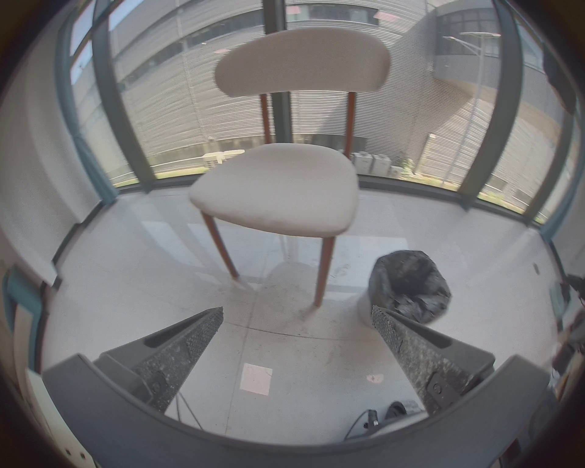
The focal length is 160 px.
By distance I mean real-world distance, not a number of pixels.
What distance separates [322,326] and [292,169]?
520 millimetres

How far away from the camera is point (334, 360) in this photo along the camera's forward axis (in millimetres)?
436

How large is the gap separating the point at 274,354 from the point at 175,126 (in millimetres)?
1460

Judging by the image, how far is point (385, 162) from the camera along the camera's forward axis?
3.072 feet

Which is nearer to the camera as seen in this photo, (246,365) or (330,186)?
(330,186)

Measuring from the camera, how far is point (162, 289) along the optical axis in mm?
585

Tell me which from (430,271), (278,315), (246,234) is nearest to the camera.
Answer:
(430,271)

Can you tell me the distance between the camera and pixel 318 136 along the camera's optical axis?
0.89 meters

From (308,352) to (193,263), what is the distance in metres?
0.64

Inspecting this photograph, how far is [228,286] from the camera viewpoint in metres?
0.61

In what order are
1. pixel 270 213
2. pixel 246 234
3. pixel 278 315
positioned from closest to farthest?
pixel 270 213, pixel 278 315, pixel 246 234

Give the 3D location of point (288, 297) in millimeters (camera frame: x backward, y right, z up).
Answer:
(-595, -13, -247)

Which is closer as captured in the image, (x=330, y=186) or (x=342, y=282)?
(x=330, y=186)

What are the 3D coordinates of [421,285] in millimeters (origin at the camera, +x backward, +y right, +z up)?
(-372, 382, -150)

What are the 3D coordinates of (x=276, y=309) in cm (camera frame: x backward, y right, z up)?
(-56.5, -5.9, -28.4)

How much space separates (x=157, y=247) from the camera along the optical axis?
749mm

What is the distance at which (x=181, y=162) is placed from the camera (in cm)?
106.9

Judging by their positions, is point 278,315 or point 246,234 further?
point 246,234

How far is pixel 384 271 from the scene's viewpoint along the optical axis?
39.0 cm

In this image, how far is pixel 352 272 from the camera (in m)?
0.65

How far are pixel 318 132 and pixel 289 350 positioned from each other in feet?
3.66

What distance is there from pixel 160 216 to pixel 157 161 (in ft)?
1.93

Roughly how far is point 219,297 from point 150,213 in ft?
3.21
